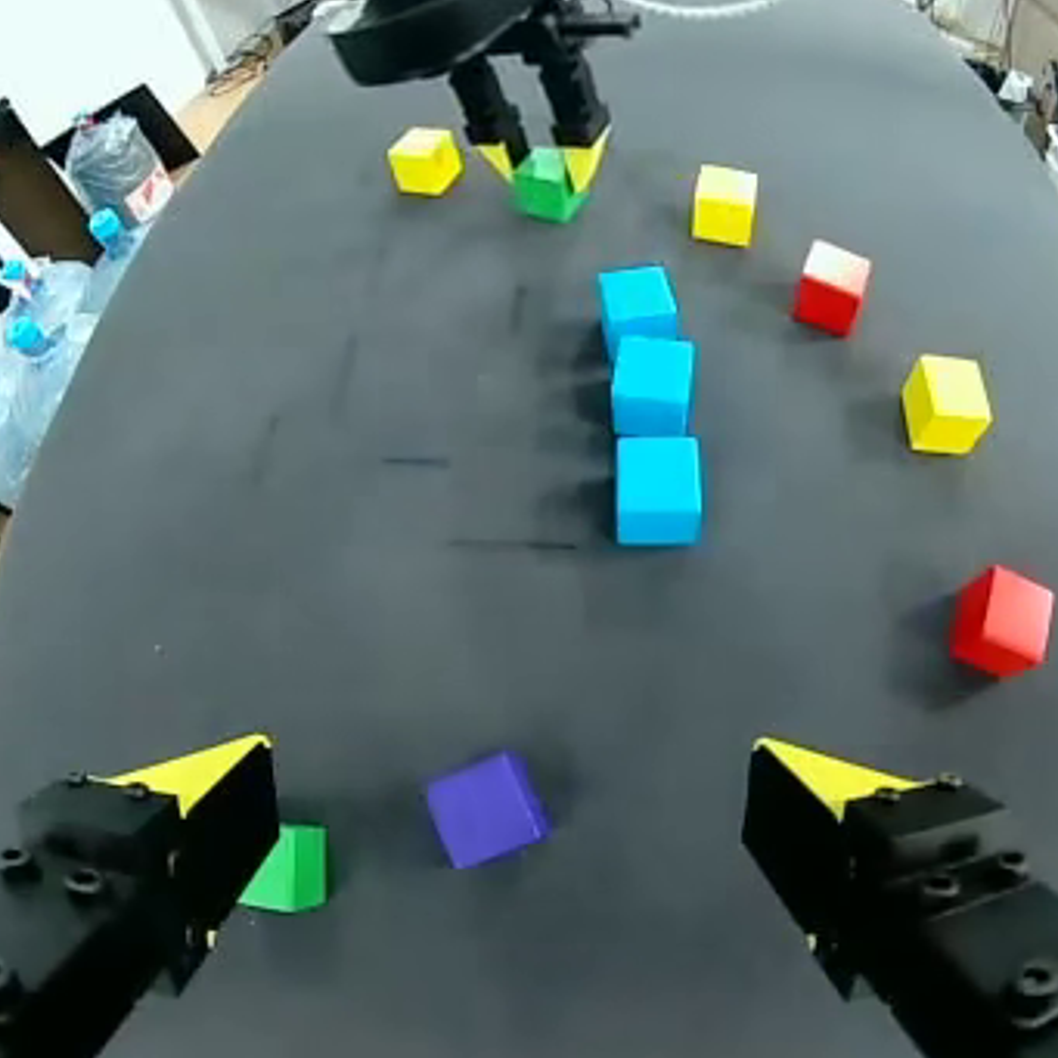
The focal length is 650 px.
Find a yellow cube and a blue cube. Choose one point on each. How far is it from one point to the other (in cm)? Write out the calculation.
Yellow cube: pixel (950, 417), depth: about 21.9 cm
Blue cube: pixel (659, 504), depth: about 22.3 cm
Gap in the image plane: about 13.2 cm
Depth gap = 22.3 - 21.9 = 0.4 cm
Distance = sqrt(gap in the image plane^2 + depth gap^2) = sqrt(13.2^2 + 0.4^2) = 13.2 cm
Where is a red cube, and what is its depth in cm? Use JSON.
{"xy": [1006, 606], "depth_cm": 18.2}
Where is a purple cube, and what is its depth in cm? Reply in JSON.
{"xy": [488, 814], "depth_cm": 18.8}
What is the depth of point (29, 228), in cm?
124.9
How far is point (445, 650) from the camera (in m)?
0.244
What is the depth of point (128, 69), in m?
1.823
